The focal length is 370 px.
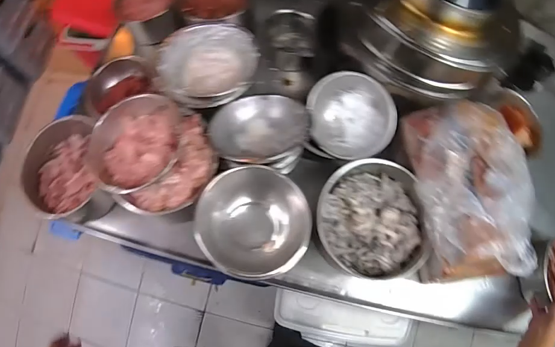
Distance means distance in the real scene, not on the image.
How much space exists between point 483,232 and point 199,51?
1.926ft

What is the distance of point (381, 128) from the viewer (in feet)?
2.124

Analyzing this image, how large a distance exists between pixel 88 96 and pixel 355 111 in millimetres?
564

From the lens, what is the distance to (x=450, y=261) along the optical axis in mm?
523

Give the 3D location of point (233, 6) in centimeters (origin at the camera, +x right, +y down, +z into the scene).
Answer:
(-9.7, -38.8, 79.2)

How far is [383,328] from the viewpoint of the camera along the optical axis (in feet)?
3.597

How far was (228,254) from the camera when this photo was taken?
1.830ft

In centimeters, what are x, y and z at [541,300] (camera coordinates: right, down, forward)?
(56.6, 24.6, 60.5)

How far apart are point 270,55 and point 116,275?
121.9 centimetres

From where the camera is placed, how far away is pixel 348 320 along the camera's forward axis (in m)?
1.084

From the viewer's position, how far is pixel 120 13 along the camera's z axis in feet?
2.515

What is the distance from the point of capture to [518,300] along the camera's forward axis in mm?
657

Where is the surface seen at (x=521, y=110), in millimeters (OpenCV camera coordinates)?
(563, -164, 715)

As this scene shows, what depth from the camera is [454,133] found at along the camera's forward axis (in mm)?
534

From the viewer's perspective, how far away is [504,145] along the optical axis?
537mm
